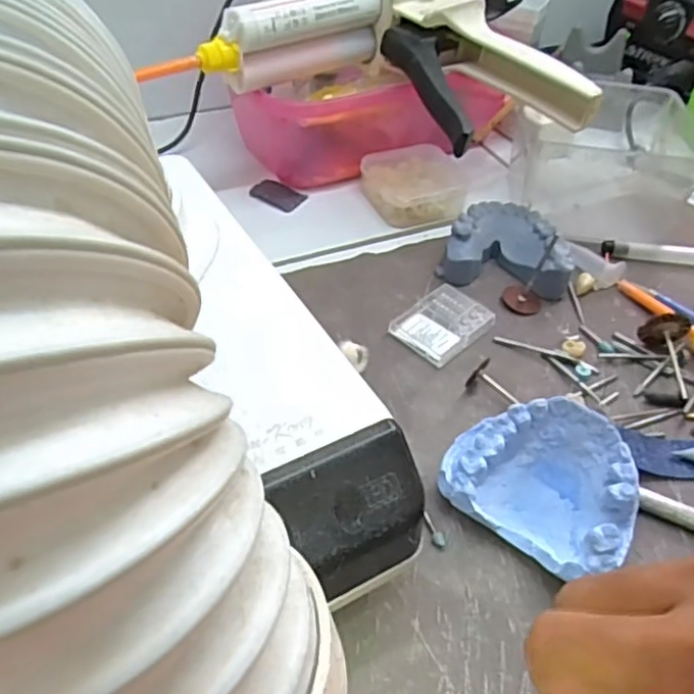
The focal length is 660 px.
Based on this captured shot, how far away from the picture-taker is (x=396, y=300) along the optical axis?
34.7cm

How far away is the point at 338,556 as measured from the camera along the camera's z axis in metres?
0.19

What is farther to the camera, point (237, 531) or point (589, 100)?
point (589, 100)

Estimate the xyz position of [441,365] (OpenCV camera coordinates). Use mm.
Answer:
(45, 9, 314)

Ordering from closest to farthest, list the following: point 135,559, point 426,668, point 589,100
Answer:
1. point 135,559
2. point 426,668
3. point 589,100

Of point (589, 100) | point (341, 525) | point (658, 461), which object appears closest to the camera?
point (341, 525)

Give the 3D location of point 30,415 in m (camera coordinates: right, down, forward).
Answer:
(-0.032, 0.007, 0.068)

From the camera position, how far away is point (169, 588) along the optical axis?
0.08 metres

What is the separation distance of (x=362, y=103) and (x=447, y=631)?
0.30 meters

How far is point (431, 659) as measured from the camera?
22.0cm

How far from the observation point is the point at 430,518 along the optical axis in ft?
0.84

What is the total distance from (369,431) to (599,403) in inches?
5.72

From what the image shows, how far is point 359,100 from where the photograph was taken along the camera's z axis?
39.3cm

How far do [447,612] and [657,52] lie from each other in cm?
48.7

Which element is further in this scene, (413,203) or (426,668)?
(413,203)

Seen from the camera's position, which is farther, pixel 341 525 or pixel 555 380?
pixel 555 380

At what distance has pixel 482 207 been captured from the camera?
37.5 centimetres

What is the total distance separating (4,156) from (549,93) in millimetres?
366

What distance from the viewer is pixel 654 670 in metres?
0.14

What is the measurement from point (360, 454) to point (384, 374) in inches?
4.52

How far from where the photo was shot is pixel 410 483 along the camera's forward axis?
0.20 meters

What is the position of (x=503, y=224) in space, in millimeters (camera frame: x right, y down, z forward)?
(88, -69, 372)

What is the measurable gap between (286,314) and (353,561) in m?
0.09
